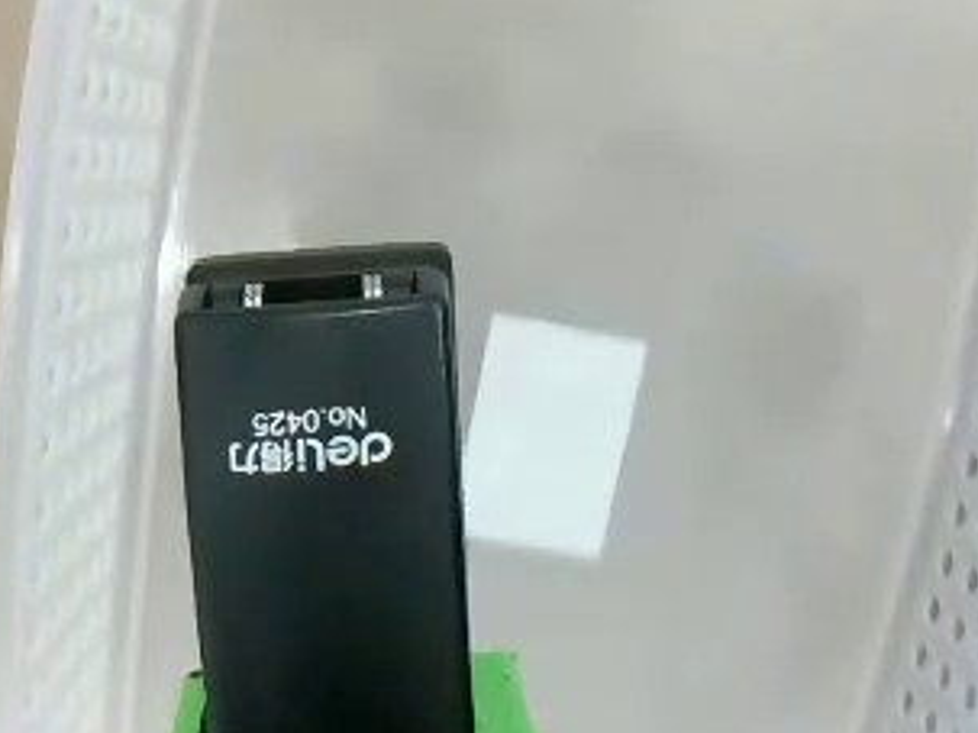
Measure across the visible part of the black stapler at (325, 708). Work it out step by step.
True size ≈ 2.7 cm
Opposite edges: (206, 717), (473, 699)
Apparent size = √((473 − 206)² + (717 − 699)²) = 268 px
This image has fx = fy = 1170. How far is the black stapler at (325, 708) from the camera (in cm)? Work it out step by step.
Depth = focal length × true size / apparent size = 1170 × 2.7 / 268 = 11.8 cm
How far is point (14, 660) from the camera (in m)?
0.189
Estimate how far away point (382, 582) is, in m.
0.115
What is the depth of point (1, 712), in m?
0.188
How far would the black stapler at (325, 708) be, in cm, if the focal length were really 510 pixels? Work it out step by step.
Depth = focal length × true size / apparent size = 510 × 2.7 / 268 = 5.1 cm
